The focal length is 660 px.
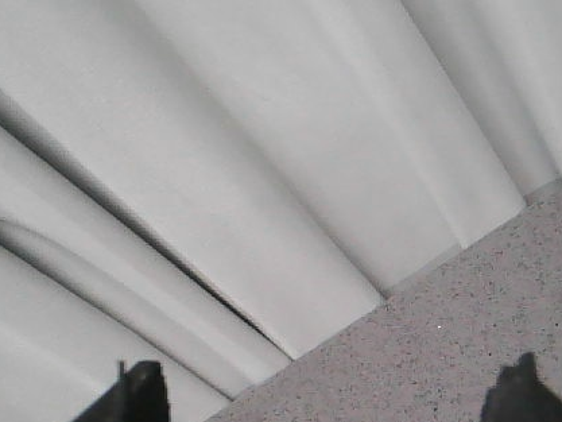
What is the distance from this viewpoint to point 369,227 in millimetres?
590

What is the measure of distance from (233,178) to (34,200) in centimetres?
13.7

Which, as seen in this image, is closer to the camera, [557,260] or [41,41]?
[41,41]

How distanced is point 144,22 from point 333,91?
0.464 feet

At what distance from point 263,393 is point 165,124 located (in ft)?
0.958

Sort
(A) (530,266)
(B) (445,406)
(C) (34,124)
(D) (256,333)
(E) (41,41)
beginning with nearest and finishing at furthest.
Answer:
(E) (41,41)
(C) (34,124)
(B) (445,406)
(A) (530,266)
(D) (256,333)

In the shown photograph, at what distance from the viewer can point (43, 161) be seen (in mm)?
469

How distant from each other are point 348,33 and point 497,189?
21.9cm

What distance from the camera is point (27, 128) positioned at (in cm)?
45.5

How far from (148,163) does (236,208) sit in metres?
0.077

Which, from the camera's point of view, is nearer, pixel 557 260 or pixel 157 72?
pixel 157 72

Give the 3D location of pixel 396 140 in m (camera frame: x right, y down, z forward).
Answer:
(0.091, -0.055, 0.517)

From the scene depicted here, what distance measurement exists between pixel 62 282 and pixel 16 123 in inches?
5.58

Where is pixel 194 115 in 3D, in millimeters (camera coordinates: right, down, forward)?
(-61, -68, 477)

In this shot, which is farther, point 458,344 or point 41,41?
point 458,344

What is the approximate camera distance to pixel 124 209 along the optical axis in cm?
50.2

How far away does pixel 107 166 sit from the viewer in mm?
467

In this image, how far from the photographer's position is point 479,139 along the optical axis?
535 millimetres

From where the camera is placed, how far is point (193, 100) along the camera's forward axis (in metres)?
0.477

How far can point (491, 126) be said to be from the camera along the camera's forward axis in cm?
55.5

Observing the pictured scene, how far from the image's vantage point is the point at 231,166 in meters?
0.500

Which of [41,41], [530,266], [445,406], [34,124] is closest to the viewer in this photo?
[41,41]

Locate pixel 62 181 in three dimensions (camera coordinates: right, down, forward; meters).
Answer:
(-0.150, -0.020, 0.475)
